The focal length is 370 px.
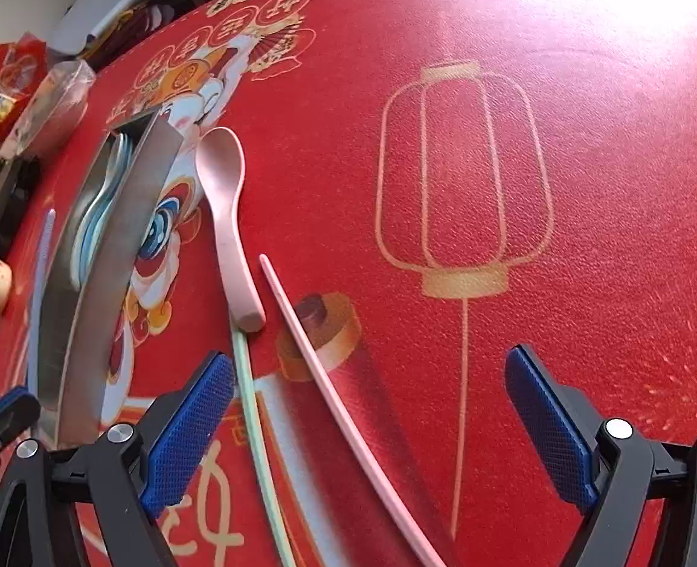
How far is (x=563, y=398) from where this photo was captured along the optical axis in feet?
0.264

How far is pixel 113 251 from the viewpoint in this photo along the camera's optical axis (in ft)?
0.773

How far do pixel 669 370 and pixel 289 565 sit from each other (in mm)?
194

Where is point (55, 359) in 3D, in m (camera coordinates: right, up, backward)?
(-0.264, -0.073, -0.255)

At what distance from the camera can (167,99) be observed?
33.9cm

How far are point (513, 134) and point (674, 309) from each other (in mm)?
122

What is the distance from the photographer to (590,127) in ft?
0.514

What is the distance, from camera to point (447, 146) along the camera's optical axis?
187 mm

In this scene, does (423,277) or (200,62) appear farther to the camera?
(200,62)

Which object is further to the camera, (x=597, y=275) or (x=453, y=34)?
(x=453, y=34)

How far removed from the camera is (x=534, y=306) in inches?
5.73

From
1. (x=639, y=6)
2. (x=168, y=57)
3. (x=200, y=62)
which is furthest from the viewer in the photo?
(x=168, y=57)

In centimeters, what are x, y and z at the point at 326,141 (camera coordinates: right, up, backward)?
(-1.4, 8.8, -22.1)

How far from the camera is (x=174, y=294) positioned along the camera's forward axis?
23.0 centimetres

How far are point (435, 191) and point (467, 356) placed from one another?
0.083 m

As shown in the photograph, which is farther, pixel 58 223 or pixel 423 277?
pixel 58 223

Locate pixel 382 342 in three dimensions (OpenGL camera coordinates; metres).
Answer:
(0.015, -0.027, -0.167)

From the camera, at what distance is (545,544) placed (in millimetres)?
110

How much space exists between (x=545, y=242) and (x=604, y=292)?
0.119 feet

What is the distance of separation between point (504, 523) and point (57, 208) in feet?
1.835

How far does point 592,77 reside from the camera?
0.537 feet

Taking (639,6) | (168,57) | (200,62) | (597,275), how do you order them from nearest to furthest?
1. (597,275)
2. (639,6)
3. (200,62)
4. (168,57)

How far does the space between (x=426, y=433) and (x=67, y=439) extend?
0.794ft
